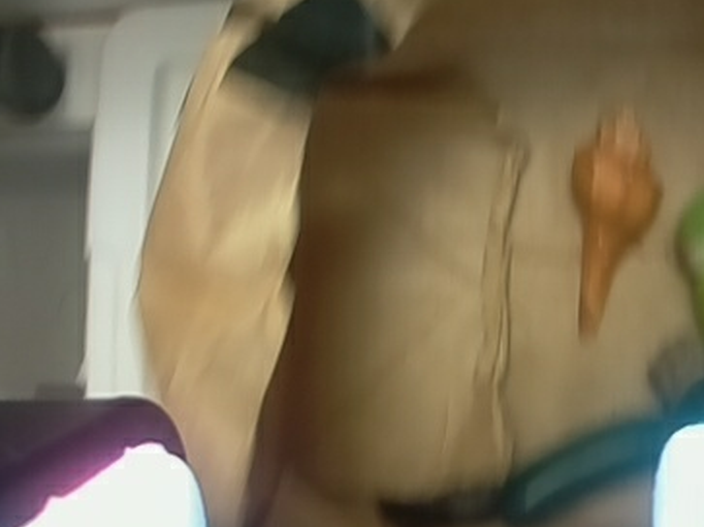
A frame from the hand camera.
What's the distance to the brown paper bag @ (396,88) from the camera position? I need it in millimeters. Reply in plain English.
I'd estimate 225 mm.

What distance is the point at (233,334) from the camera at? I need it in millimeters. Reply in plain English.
Estimated at 136 mm.

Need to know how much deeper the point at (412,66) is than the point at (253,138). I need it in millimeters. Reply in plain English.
My estimate is 79 mm.

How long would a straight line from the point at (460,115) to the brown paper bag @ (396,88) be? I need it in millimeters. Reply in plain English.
I get 25 mm.

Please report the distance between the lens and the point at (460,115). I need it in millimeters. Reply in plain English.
It's about 223 mm away.

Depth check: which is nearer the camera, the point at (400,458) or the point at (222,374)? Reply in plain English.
The point at (222,374) is the nearer one.

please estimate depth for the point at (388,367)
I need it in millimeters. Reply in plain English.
Somewhere near 225 mm.

